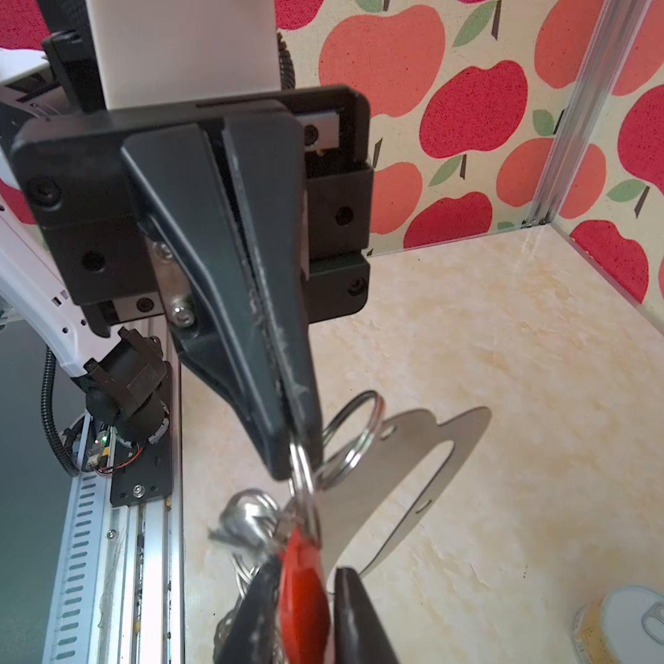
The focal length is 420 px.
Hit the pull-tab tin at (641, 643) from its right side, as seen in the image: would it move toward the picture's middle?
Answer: yes
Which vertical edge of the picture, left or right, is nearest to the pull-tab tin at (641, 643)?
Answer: right
